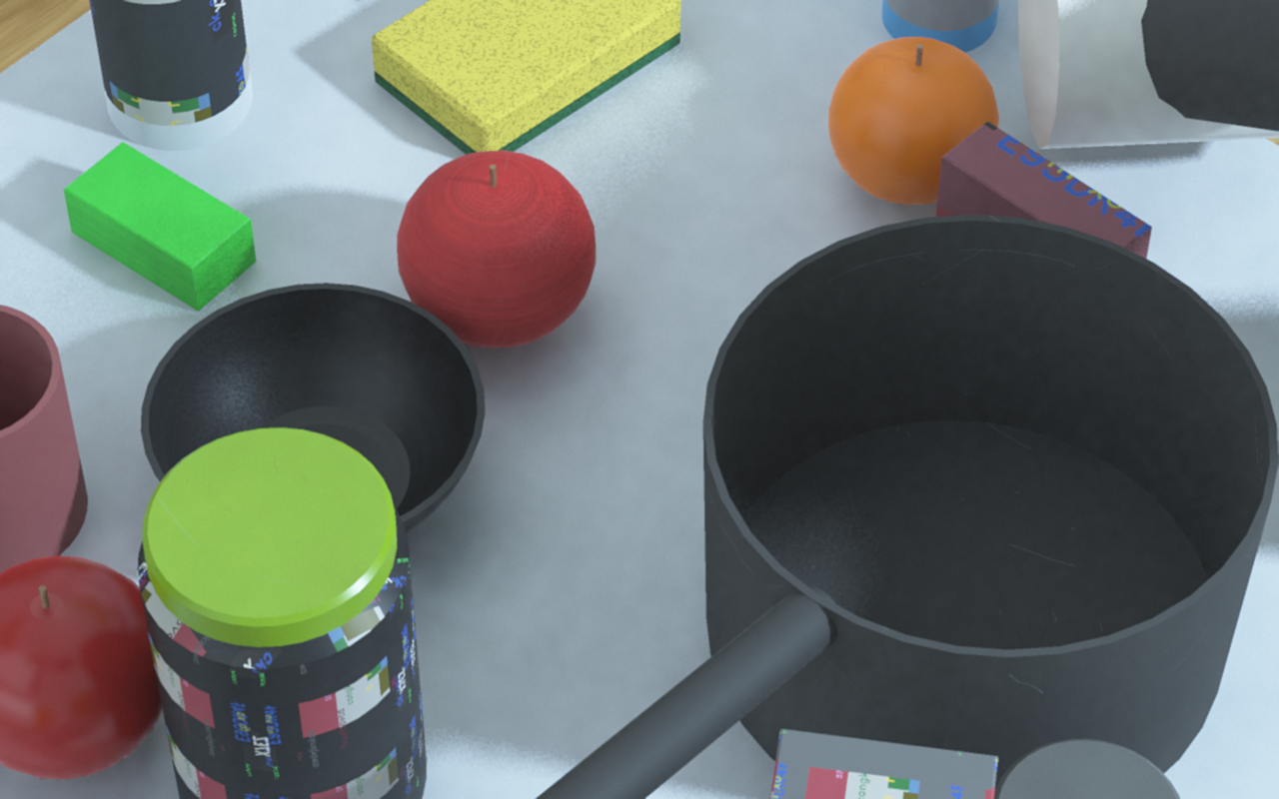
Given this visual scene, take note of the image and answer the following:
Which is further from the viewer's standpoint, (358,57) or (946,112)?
(358,57)

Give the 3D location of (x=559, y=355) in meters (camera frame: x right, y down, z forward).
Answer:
(-0.032, -0.018, 1.336)

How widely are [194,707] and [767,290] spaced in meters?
0.259

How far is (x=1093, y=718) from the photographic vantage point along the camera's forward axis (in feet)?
3.736

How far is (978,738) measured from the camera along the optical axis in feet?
3.737

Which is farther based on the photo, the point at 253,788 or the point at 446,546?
the point at 446,546

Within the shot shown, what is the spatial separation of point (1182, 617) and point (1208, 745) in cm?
11.5

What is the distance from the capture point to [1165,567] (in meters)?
1.263

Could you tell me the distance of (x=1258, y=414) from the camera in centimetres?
117.7

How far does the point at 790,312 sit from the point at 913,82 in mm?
165

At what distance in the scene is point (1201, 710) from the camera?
3.943 ft

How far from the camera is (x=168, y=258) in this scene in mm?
1338

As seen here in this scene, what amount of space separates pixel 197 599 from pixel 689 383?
0.314 metres

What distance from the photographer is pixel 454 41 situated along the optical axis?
141.4 centimetres

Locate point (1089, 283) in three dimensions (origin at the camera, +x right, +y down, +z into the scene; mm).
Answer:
(166, -43, 1235)

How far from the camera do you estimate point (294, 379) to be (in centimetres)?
131.2
